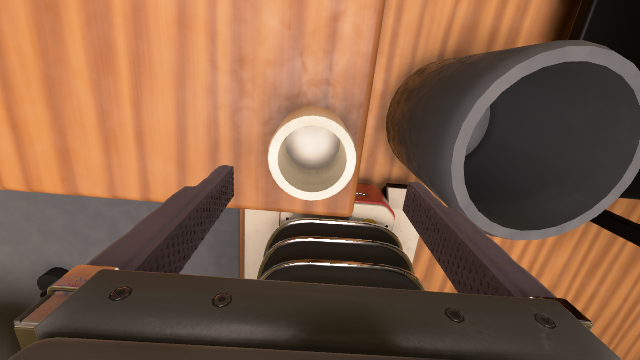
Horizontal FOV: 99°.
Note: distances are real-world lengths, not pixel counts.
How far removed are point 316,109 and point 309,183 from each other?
0.090m

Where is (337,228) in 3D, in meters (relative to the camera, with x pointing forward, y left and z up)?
(0.654, -0.041, -0.115)

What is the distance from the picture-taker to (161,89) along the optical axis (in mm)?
365

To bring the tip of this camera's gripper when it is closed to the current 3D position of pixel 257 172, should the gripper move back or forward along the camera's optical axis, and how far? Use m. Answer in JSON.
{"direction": "forward", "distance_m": 0.198}

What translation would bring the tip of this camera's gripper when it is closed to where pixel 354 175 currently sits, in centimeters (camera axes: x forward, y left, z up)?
(20.4, -5.1, 1.3)

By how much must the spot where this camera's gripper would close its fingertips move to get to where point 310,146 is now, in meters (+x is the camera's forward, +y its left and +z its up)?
(0.176, 0.014, 0.053)

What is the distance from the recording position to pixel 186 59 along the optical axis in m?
0.353

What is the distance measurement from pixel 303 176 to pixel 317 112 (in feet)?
0.305

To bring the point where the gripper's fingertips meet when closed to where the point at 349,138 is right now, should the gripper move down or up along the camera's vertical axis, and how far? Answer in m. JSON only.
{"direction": "up", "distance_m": 0.051}

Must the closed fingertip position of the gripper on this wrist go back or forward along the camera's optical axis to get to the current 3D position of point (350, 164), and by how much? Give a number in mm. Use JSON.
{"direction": "forward", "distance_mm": 98}

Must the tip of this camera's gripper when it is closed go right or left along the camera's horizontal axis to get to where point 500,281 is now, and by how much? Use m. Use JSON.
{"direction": "right", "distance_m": 0.067}

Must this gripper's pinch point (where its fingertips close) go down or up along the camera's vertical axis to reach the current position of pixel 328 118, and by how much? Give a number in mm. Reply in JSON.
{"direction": "up", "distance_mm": 71}

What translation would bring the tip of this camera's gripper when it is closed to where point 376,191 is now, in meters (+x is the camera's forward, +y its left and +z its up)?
(0.571, -0.158, -0.026)

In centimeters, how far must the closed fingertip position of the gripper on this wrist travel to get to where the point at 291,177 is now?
13.2

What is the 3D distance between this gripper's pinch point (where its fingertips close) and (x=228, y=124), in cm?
23.1

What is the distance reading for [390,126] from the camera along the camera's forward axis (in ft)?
2.541

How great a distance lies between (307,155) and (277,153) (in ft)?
0.307

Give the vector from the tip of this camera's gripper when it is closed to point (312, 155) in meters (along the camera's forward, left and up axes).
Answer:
(0.181, 0.011, 0.041)

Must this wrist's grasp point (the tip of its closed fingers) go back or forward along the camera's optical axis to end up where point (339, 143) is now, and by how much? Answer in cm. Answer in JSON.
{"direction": "forward", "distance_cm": 17.6}

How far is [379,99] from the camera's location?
0.819m
